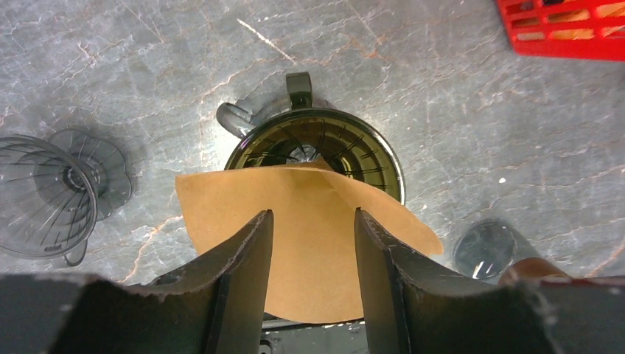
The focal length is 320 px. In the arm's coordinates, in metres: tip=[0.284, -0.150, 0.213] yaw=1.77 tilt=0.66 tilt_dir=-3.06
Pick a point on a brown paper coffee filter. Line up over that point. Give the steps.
Brown paper coffee filter: at (222, 200)
Where the gripper would land: (298, 152)
Error right in the image ~ -0.044 m
Error up in the image ~ 0.006 m, after correcting for the viewing angle (in raw pixels, the point is below the landing spot)
Image right, in the arm's axes = (cos(yaw), sin(yaw)) = (cos(1.77), sin(1.77)) = (-0.198, 0.980)
Image up, in the arm's axes = (-sin(yaw), cos(yaw)) = (-0.980, -0.198)
Move = error right * image right + error up * image up = -0.044 * (-0.198, 0.980) + 0.006 * (-0.980, -0.198) = (0.003, -0.044) m
New position = tip + move = (0.284, -0.150) + (0.003, -0.044) = (0.287, -0.194) m
Distance to move = sqrt(0.003**2 + (-0.044)**2) = 0.044 m
Lined up before the move (within 0.02 m)? 0.044 >= 0.02, so no
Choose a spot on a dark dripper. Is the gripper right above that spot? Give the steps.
Dark dripper: at (368, 151)
Where the gripper would land: (298, 152)
Error right in the image ~ 0.037 m
Error up in the image ~ 0.024 m
Image right, in the arm's axes = (cos(yaw), sin(yaw)) = (cos(1.77), sin(1.77)) = (-0.198, 0.980)
Image up, in the arm's axes = (-sin(yaw), cos(yaw)) = (-0.980, -0.198)
Move = error right * image right + error up * image up = 0.037 * (-0.198, 0.980) + 0.024 * (-0.980, -0.198) = (-0.031, 0.032) m
New position = tip + move = (0.284, -0.150) + (-0.031, 0.032) = (0.253, -0.118) m
Distance to move = sqrt((-0.031)**2 + 0.032**2) = 0.045 m
Lined up (within 0.02 m)? 0.045 >= 0.02, so no
